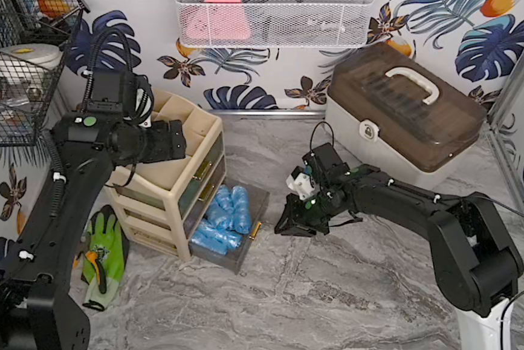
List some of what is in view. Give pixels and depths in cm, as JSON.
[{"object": "pink triangle item", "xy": [222, 8], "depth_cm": 94.3}]
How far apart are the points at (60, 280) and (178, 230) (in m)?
0.403
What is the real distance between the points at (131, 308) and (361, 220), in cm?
48.6
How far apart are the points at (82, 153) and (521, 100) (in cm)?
111.4
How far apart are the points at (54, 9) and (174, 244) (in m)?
0.574
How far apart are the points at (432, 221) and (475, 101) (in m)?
0.843
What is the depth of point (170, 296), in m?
0.920
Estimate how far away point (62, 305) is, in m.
0.450
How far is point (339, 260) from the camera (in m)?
0.972
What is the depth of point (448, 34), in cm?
108.9
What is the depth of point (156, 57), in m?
1.161
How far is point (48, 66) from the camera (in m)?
0.828
